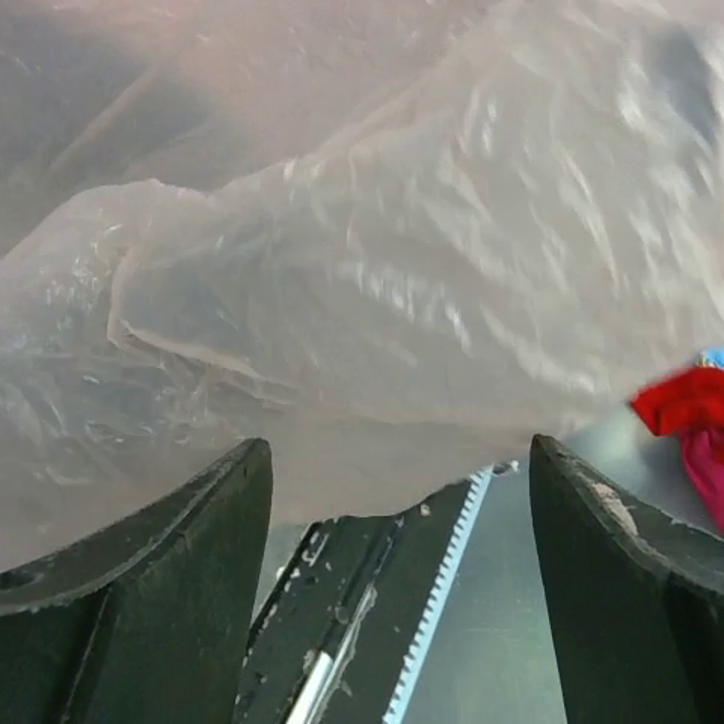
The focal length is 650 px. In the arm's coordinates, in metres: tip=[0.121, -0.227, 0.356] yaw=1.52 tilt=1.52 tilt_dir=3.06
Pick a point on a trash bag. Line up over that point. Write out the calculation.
Trash bag: pixel (392, 302)
Spot straight below the gripper: (106, 688)
Gap right in the picture: about -0.017 m (measured in the arm's xy plane; from this camera angle, the point appears right of the landing spot)
Gap up in the picture: about 0.015 m
Picture right, in the arm's axes = (cos(yaw), sin(yaw)) = (cos(1.52), sin(1.52)) = (0.051, 0.999)
Picture up, in the arm's axes = (-sin(yaw), cos(yaw)) = (-0.999, 0.051)
Move = gap right * picture right + gap up * picture up = -0.017 * (0.051, 0.999) + 0.015 * (-0.999, 0.051) = (-0.016, -0.016) m
Goal = tip + move = (0.121, -0.227) + (-0.016, -0.016) = (0.105, -0.243) m
Length of the move = sqrt((-0.016)^2 + (-0.016)^2) = 0.023 m
Lined up before moving (within 0.02 m)? 0.023 >= 0.02, so no
